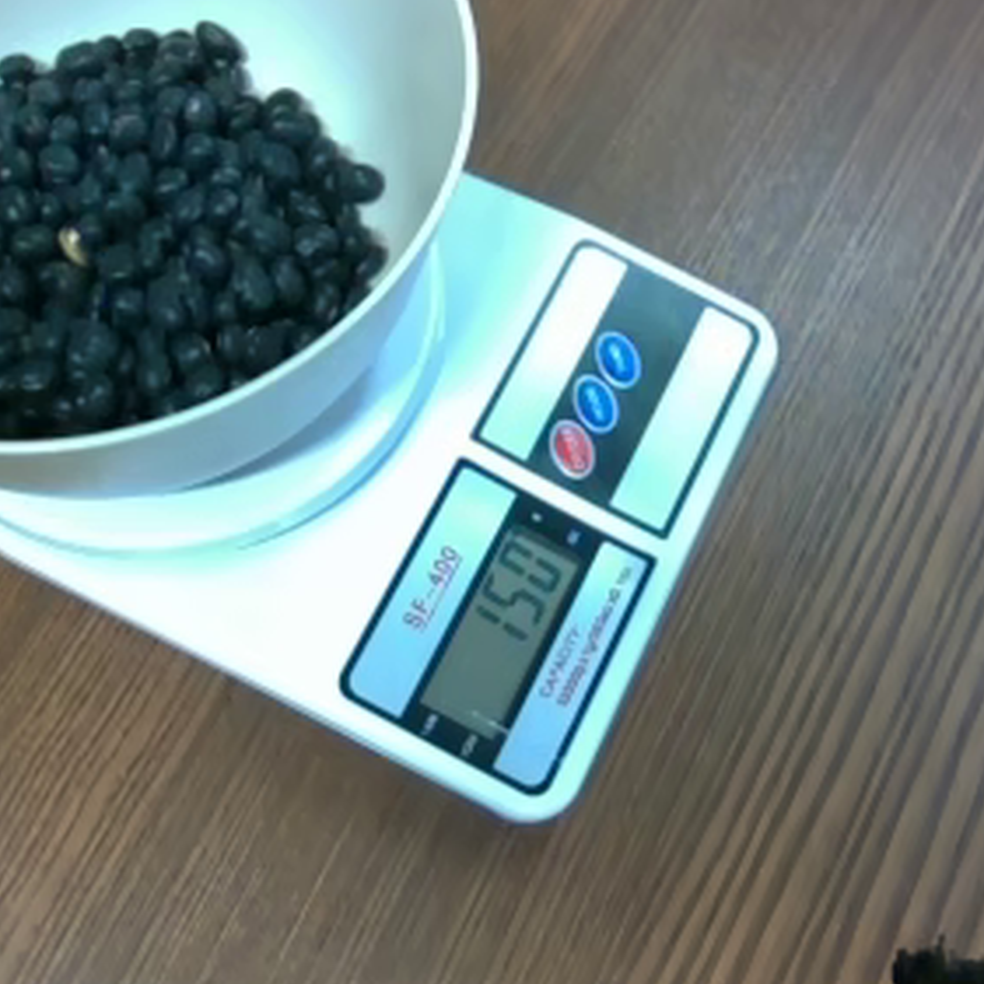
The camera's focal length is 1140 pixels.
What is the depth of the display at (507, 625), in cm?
28.5
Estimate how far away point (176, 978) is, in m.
0.27
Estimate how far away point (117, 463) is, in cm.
21.5
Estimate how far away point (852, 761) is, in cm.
28.7
